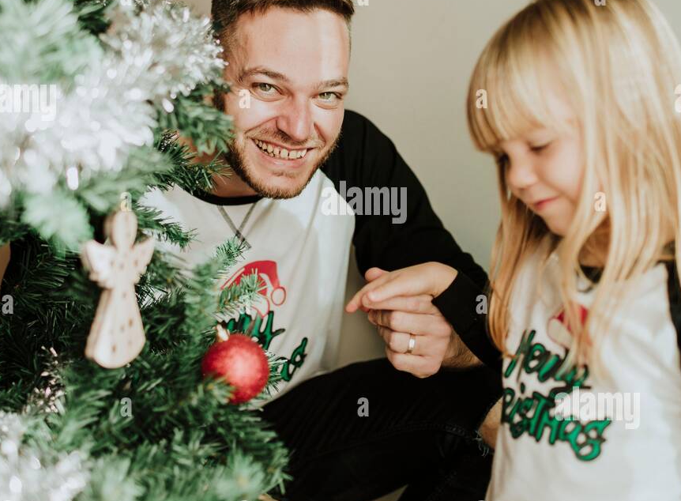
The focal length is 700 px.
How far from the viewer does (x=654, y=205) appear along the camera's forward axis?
0.68 metres

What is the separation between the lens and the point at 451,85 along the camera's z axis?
3.15ft

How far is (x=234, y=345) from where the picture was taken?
703 millimetres

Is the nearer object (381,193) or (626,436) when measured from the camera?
(626,436)

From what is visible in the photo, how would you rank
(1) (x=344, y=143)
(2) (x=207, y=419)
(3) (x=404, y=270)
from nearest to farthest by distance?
(2) (x=207, y=419)
(3) (x=404, y=270)
(1) (x=344, y=143)

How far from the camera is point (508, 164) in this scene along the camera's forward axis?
0.75m

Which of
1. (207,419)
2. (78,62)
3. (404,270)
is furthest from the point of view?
(404,270)

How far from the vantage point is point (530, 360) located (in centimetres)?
75

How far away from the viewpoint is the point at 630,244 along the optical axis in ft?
2.22

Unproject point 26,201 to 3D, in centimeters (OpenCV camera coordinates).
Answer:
(-25, -4, 57)

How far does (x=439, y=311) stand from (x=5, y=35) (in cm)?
55

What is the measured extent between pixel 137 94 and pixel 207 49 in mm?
92

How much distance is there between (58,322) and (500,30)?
1.86ft

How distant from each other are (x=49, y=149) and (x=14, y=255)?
35 cm

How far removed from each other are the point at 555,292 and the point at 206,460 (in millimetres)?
405

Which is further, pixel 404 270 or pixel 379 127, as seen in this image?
pixel 379 127

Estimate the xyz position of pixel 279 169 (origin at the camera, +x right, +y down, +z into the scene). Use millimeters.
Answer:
(-82, -109, 939)

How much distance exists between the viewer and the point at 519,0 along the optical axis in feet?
3.03

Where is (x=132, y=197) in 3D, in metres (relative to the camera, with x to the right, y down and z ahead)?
(-0.21, -0.05, 0.70)

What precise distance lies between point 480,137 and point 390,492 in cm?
57

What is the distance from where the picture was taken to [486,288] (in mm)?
875

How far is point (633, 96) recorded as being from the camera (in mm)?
671

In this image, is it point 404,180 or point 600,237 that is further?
point 404,180
